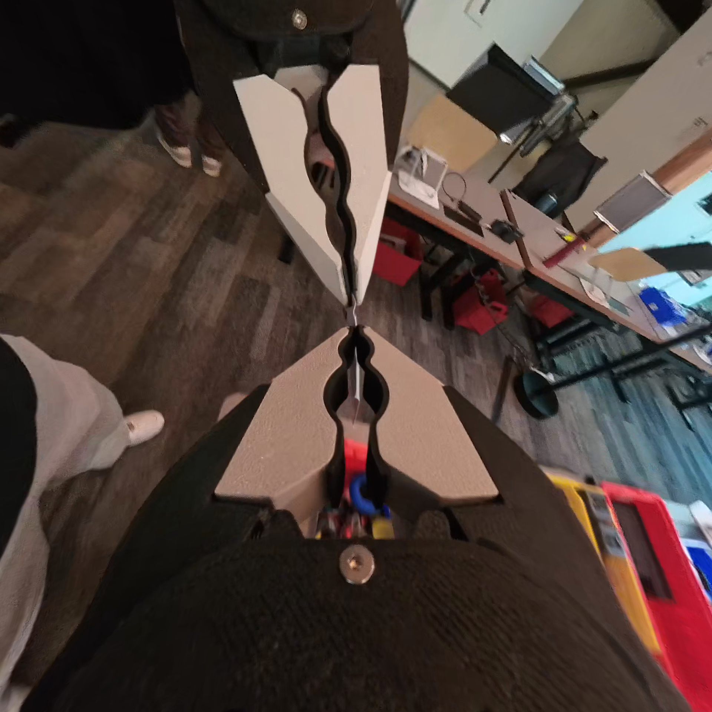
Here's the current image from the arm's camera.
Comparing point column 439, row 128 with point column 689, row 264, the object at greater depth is point column 689, row 264.
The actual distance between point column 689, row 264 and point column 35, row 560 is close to 2.5 meters.
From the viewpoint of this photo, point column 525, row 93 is 1.0 meters away.
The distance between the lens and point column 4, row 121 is 1.4 meters.
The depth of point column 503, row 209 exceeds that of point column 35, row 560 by 1.4 meters.
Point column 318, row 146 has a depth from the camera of 0.2 meters.
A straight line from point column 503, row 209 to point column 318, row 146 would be 2.0 meters long.
